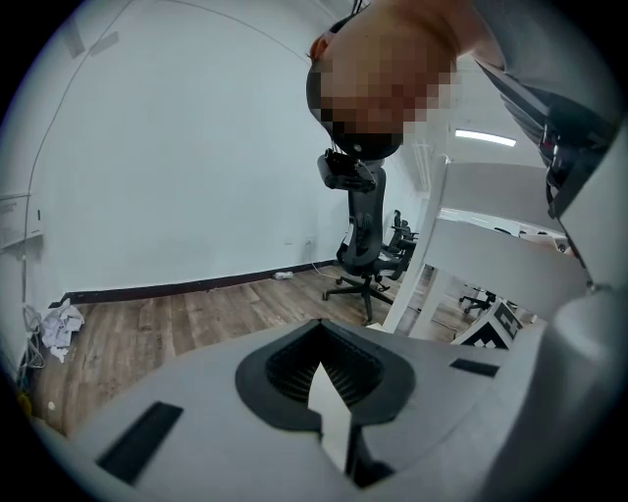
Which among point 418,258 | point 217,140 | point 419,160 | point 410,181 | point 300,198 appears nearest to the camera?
point 418,258

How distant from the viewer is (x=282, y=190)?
111.1 cm

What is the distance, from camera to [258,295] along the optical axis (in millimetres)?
1001

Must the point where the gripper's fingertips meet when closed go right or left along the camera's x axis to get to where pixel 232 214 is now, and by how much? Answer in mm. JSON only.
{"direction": "left", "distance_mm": 566}

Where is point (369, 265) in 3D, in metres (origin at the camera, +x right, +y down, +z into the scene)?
(0.322, 0.098, 0.853)

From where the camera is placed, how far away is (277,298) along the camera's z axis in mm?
1017

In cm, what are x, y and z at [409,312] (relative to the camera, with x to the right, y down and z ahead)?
(82.9, 56.2, 112.0)

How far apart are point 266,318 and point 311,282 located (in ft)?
1.96

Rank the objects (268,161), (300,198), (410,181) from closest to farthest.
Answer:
(268,161) < (300,198) < (410,181)

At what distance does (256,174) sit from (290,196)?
0.34 m

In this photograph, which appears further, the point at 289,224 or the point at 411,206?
the point at 411,206

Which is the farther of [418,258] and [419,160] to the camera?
[419,160]

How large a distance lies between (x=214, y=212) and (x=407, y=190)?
4.59 m

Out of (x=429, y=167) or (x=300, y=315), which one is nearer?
(x=300, y=315)

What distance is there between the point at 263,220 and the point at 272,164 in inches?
16.75

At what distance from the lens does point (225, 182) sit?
0.80m

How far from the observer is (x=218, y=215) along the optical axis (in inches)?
32.80

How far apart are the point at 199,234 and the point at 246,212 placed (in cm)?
34.7

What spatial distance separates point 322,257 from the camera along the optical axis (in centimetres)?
171.7

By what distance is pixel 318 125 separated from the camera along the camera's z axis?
112.6 cm

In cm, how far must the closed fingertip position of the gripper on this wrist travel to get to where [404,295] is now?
27.4

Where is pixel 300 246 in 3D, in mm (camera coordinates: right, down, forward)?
(-146, -23, 1426)

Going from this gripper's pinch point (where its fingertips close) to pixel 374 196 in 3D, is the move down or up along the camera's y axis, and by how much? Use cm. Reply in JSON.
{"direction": "up", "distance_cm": 35.3}

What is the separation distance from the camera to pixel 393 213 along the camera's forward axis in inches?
126.20

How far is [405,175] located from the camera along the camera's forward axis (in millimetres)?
3250

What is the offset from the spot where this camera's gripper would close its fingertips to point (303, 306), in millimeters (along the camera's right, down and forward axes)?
(-93, 353, 889)

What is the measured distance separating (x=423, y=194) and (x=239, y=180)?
6.36m
